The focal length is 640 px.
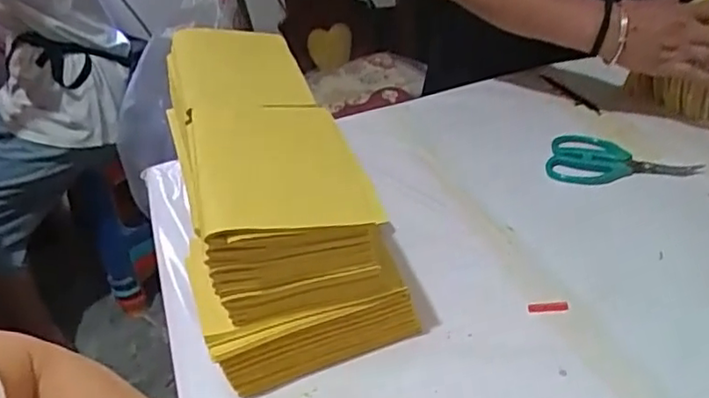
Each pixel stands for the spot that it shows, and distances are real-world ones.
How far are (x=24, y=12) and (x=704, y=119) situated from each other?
4.127ft

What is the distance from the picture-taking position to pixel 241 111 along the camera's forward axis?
0.60 m

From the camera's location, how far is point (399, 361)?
516mm

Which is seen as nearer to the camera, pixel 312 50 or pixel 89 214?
pixel 312 50

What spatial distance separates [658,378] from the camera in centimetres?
47.7

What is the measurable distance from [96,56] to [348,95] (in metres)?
0.57

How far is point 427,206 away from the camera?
66.7 centimetres

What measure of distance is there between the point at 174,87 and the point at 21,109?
3.405 ft

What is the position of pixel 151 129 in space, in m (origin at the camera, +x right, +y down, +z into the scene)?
(-0.445, -0.152, 1.406)

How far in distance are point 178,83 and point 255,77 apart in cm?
9.4

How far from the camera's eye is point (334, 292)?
47.8 centimetres

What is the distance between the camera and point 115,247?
5.904 feet

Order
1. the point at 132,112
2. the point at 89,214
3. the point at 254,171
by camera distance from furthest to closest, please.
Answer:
the point at 89,214 > the point at 132,112 > the point at 254,171

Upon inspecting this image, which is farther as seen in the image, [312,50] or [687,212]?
[312,50]

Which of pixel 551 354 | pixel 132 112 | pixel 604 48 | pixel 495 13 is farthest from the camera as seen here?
pixel 132 112

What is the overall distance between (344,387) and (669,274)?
0.999 feet

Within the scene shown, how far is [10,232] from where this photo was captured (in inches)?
59.59

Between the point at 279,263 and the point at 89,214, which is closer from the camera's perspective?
the point at 279,263

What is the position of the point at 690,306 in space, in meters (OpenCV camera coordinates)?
(0.282, 0.090, 0.532)

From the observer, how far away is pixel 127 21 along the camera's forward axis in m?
1.54

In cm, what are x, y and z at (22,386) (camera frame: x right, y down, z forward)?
(-15.4, 8.7, 29.9)

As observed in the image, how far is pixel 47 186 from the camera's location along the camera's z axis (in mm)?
1473

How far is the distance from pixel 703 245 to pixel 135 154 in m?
1.23
